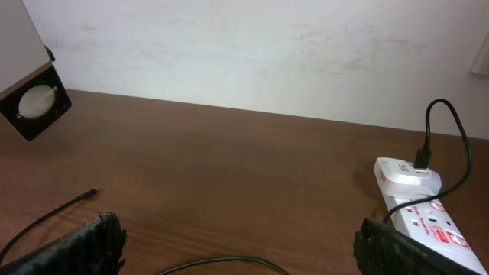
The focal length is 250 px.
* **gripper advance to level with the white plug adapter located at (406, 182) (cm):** 19
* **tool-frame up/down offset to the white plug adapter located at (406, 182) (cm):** down 12
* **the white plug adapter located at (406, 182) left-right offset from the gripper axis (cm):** right 21
